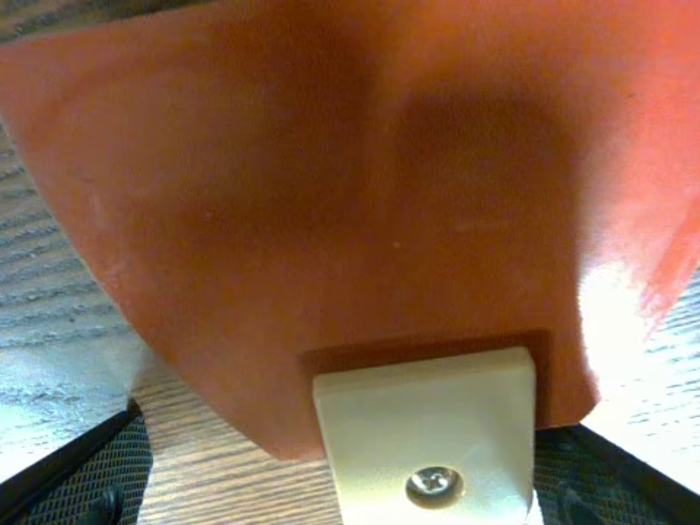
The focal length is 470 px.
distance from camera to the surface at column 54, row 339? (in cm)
8.5 centimeters
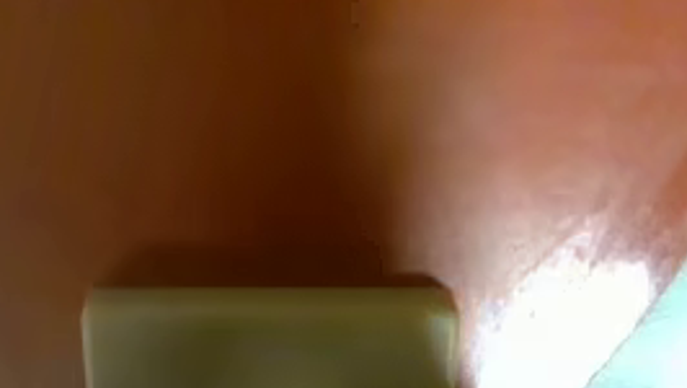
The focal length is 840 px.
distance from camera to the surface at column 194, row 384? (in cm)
7.4 centimeters
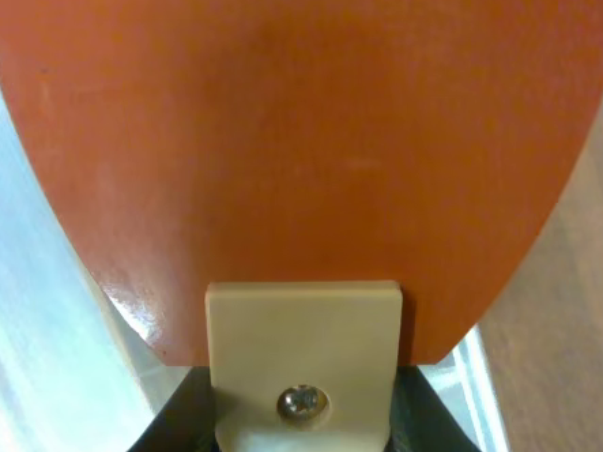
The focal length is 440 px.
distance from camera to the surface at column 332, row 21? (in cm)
7.5 centimeters
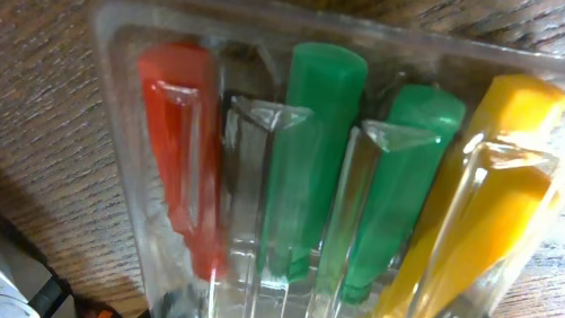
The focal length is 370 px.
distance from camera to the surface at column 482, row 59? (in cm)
6.0 centimeters
